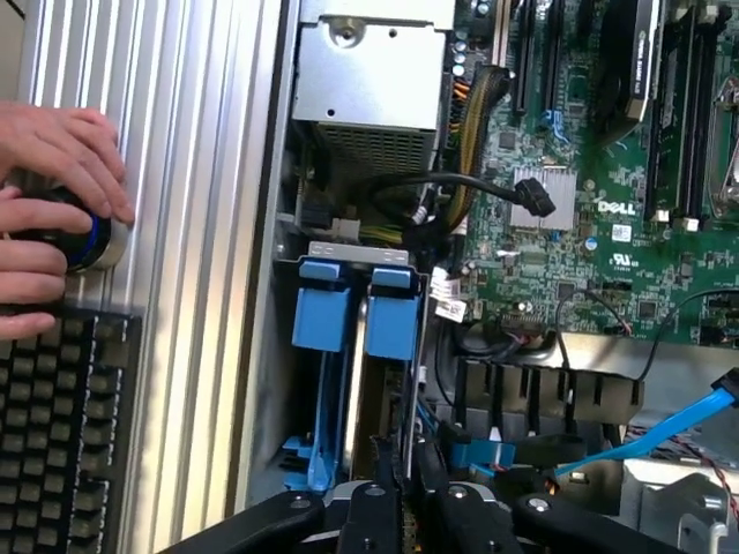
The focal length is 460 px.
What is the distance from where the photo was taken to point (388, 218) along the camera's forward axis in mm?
328

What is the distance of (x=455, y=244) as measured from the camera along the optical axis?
0.933 ft

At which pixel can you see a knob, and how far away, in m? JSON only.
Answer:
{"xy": [90, 240], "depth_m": 0.347}

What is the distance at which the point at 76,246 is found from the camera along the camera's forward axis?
0.343 meters

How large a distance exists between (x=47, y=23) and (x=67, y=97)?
2.67 inches

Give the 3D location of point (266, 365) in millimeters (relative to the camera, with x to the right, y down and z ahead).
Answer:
(-48, 39, 215)

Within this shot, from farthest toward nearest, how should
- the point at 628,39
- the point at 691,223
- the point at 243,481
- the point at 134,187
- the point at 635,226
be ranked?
1. the point at 134,187
2. the point at 635,226
3. the point at 691,223
4. the point at 628,39
5. the point at 243,481

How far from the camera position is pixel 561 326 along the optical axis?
0.329 meters

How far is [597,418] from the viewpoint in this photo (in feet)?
0.827

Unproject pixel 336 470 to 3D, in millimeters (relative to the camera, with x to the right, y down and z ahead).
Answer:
(-16, 92, 220)

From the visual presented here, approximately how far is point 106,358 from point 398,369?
0.259m

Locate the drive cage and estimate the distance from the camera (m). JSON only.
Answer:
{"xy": [358, 248], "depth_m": 0.202}

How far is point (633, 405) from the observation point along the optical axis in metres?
0.251

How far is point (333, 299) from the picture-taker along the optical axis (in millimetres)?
202

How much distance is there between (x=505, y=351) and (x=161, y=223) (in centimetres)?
29.3

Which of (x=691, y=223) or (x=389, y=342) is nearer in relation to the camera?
(x=389, y=342)

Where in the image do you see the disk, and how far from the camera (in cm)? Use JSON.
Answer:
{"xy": [390, 314], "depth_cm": 20.0}

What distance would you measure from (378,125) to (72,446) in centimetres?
32.7

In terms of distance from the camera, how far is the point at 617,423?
9.91 inches

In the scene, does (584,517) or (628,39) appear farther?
(628,39)

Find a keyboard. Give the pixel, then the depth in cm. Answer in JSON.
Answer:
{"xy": [64, 427], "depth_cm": 33.2}
